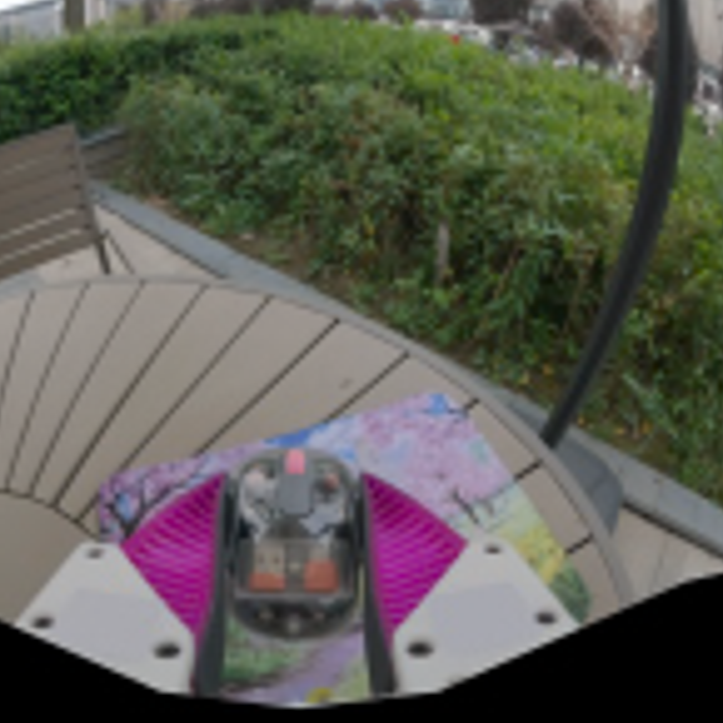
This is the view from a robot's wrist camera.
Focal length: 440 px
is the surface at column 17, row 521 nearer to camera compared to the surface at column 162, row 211 Yes.
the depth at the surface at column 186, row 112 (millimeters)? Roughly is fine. 1851 mm.
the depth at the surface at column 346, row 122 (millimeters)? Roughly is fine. 1663 mm.
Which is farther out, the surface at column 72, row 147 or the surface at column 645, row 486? The surface at column 645, row 486.
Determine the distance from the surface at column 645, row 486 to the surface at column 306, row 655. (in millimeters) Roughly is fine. 1400 mm.
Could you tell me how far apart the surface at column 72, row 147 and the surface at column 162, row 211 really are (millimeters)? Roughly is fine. 1666 mm.
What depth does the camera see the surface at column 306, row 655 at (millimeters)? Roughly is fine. 194 mm.
